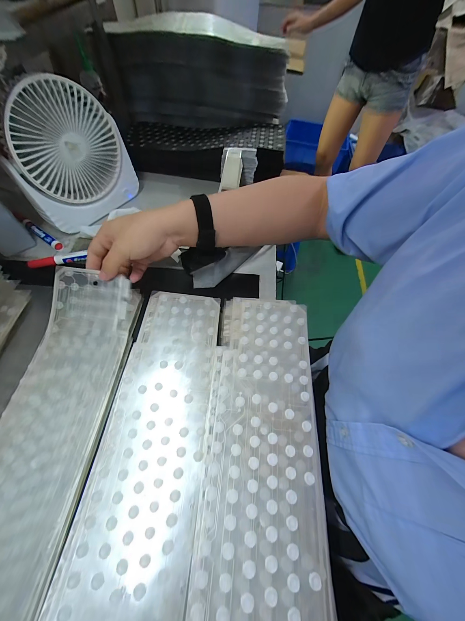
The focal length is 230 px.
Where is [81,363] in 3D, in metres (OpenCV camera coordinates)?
(-0.201, 0.070, 0.303)

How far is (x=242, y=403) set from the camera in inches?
10.25

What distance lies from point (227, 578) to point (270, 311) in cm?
26.6

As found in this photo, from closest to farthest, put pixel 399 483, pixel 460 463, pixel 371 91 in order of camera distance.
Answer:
pixel 460 463, pixel 399 483, pixel 371 91

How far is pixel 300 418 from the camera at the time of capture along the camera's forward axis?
0.851ft

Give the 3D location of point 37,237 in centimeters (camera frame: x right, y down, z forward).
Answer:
(-36.5, -13.6, 42.7)

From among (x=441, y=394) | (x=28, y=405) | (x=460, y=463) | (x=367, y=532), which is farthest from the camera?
(x=28, y=405)

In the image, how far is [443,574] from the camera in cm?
15.6

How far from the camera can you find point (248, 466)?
0.761 ft

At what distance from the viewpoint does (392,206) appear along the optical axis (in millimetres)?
251

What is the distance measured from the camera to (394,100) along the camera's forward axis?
1.099 meters

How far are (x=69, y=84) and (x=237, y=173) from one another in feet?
0.957

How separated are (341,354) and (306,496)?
0.180 metres

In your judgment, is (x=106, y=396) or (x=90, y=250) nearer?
(x=106, y=396)

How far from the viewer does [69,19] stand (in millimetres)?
411

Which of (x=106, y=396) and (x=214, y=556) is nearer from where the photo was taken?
(x=214, y=556)

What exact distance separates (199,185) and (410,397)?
0.568 meters

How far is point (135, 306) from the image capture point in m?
0.357

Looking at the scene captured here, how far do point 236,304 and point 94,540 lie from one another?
28.6 centimetres

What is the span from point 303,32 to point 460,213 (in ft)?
6.202

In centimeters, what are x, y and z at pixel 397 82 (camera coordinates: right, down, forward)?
(74.1, -102.4, 102.3)

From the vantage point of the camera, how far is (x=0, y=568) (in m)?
0.210

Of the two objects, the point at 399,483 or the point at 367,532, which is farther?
the point at 367,532
